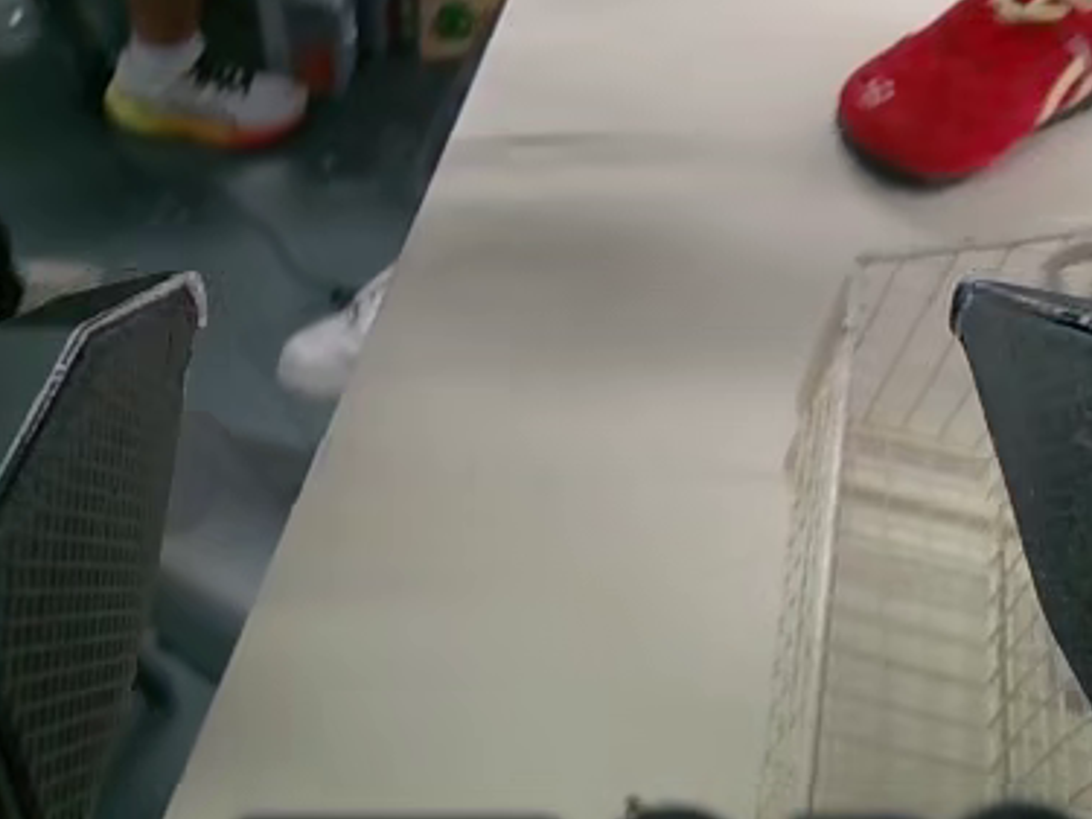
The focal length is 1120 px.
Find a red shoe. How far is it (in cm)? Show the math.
Position in the image: (1029, 51)
Opposite edges: (961, 1), (1045, 127)
Size in pixels = sqrt((1045 - 961)**2 + (127 - 1)**2) = 151 px
Actual size ~ 6.7 cm
Depth = focal length * actual size / size in pixels = 1120 * 6.7 / 151 = 49.7 cm
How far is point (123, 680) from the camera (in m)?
0.080
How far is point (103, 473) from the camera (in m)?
0.077
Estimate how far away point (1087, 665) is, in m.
0.080
